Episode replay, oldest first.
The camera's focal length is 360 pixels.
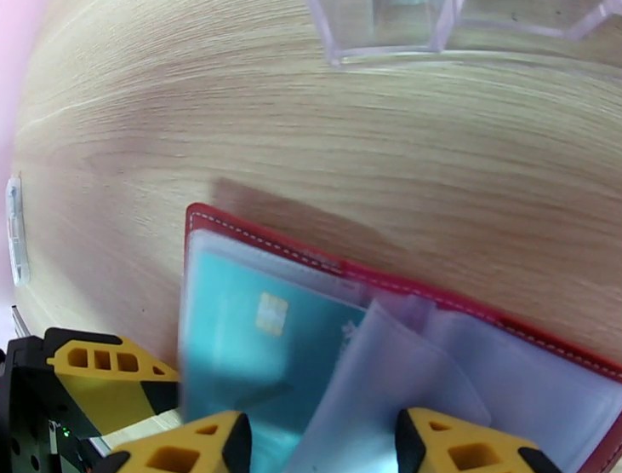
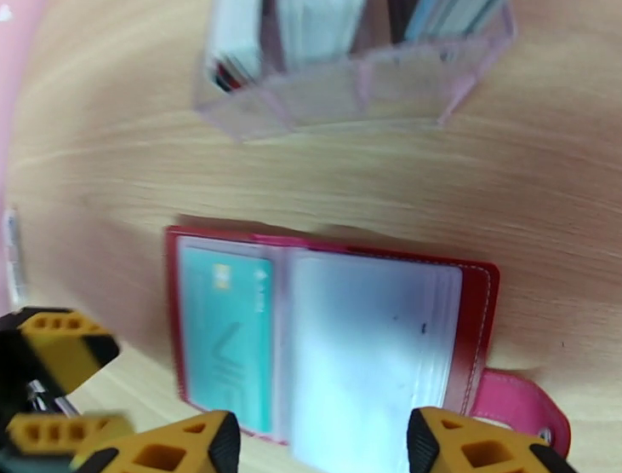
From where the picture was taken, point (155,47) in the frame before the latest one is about 140 mm away.
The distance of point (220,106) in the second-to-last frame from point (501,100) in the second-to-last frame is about 92 mm.
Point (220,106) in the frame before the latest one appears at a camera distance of 119 mm.
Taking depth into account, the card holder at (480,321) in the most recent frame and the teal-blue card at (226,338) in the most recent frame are 111 mm apart.
